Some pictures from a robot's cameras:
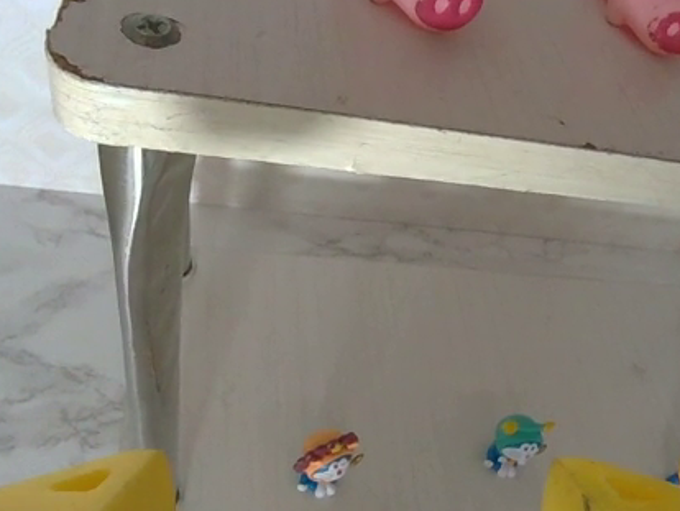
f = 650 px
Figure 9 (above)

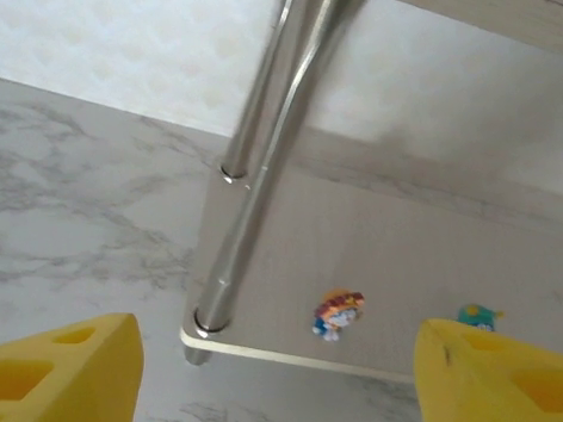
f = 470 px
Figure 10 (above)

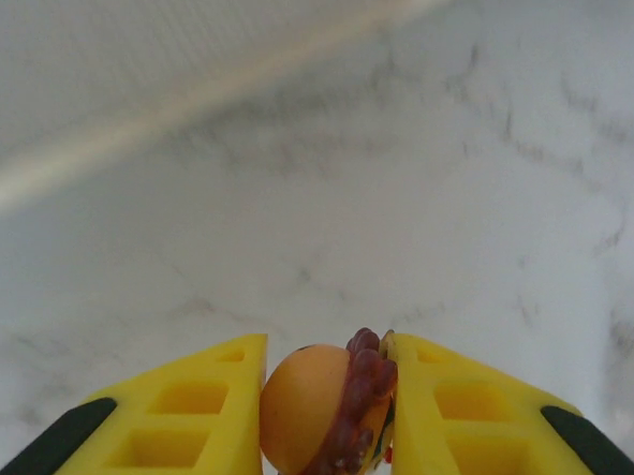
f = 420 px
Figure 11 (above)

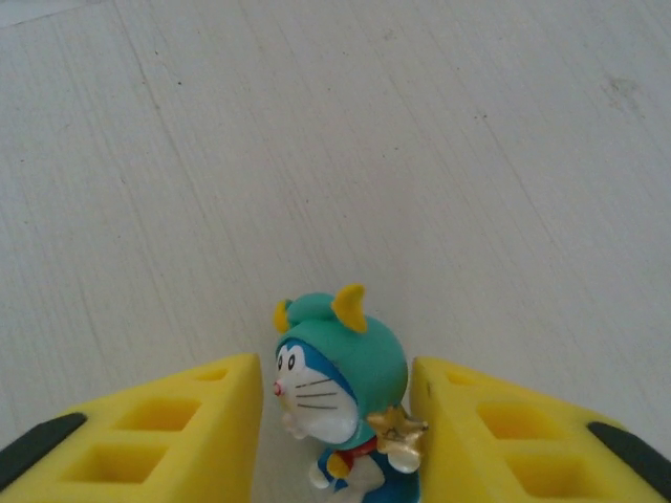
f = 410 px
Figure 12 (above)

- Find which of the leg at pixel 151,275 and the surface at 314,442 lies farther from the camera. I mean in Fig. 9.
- the surface at 314,442
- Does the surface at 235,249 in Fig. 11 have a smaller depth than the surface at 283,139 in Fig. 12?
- no
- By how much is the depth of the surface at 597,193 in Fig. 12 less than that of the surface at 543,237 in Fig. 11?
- 4.7 cm
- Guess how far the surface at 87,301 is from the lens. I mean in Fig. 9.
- ~48.8 cm
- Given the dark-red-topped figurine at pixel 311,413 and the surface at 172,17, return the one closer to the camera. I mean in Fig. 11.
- the dark-red-topped figurine at pixel 311,413
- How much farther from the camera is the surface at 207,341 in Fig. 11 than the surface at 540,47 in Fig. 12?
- 2.2 cm
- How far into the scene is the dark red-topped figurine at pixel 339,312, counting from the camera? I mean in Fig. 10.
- ~34.7 cm
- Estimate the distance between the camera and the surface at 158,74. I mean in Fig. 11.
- ~10.4 cm
